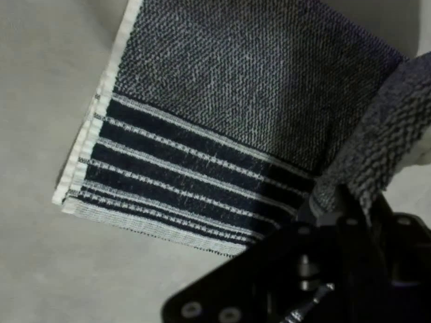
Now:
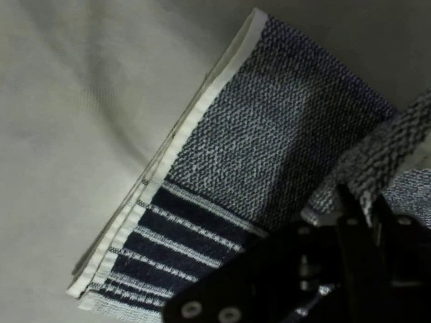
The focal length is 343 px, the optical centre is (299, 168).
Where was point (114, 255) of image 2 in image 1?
[84, 165]
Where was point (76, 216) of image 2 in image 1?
[42, 141]
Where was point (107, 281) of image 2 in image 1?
[83, 188]
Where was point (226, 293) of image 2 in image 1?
on the gripper
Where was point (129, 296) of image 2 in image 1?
[105, 201]
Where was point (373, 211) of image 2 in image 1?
on the gripper
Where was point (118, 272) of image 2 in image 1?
[91, 180]
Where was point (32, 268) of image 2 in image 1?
[26, 194]
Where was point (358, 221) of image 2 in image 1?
on the gripper
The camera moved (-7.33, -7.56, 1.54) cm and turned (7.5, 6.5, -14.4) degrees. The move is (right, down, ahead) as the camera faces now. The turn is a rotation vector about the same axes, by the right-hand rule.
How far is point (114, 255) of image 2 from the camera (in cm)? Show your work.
In image 1: (84, 165)
Lens distortion: small
Corrected for the turn = (84, 165) rotated by (-7.5, -6.5, 14.4) degrees = (29, 148)
Parallax in y = 148 - 255 = -107 px
Pixels from centre = 148 - 168 = -20 px
Depth = (focal length * move down - pixels from centre * move ahead) / parallax = (343 * (-7.56) - (-20) * 1.54) / (-107) = (-2593.08 - (-30.8)) / (-107) = -2562.28 / (-107) = 23.9 cm
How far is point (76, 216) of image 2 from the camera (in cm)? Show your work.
In image 1: (42, 141)
Lens distortion: small
Corrected for the turn = (42, 141) rotated by (-7.5, -6.5, 14.4) degrees = (-9, 112)
Parallax in y = 112 - 216 = -104 px
Pixels from centre = 112 - 168 = -56 px
Depth = (focal length * move down - pixels from centre * move ahead) / parallax = (343 * (-7.56) - (-56) * 1.54) / (-104) = (-2593.08 - (-86.24)) / (-104) = -2506.84 / (-104) = 24.1 cm
